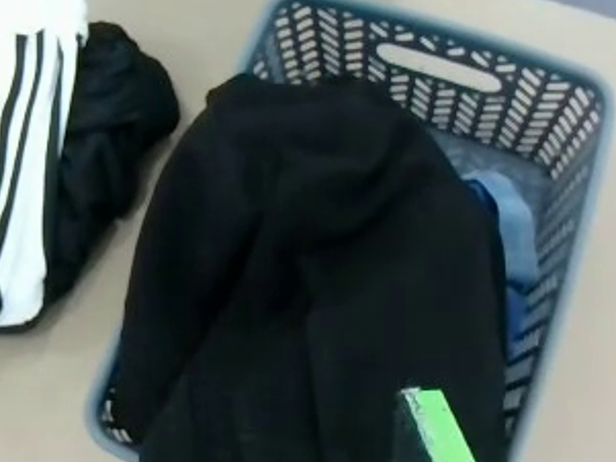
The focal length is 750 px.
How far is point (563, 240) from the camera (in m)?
0.405
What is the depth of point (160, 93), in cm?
54.3
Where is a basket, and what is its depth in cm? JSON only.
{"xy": [518, 113], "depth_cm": 46.6}
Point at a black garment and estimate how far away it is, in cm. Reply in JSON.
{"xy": [318, 270], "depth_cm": 34.5}
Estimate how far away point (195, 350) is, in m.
0.376
